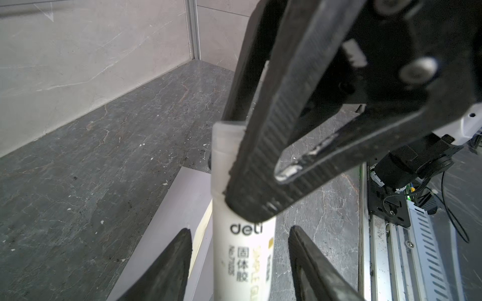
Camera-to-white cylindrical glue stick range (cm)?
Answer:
The depth of the white cylindrical glue stick is 6.5 cm.
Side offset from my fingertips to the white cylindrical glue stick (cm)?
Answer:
The side-to-side move that centers the gripper on the white cylindrical glue stick is 0.5 cm to the right.
